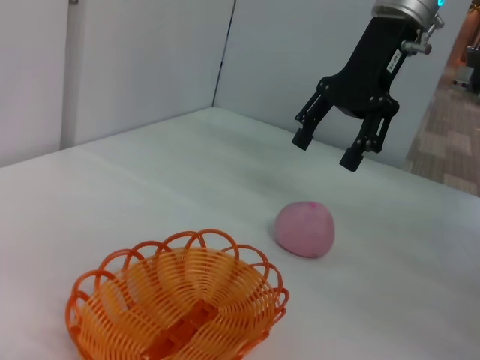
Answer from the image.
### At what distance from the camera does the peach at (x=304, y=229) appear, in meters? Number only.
0.462

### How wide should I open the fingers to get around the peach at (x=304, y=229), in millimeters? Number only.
65

